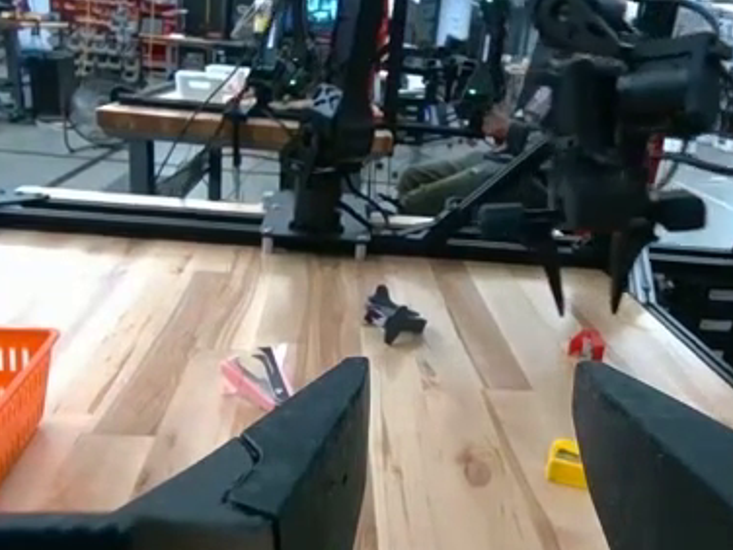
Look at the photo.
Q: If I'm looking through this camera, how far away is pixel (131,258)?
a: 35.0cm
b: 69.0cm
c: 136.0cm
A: b
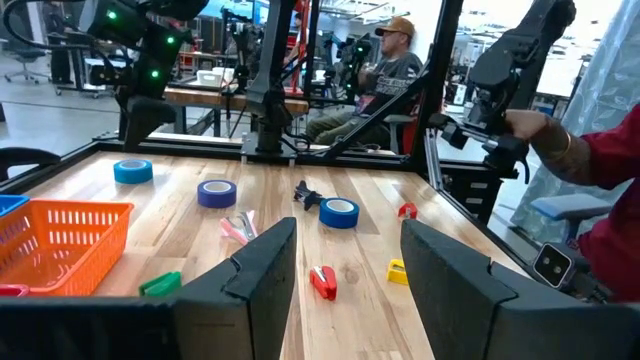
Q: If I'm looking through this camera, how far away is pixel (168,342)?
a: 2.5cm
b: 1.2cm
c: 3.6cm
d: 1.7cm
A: c
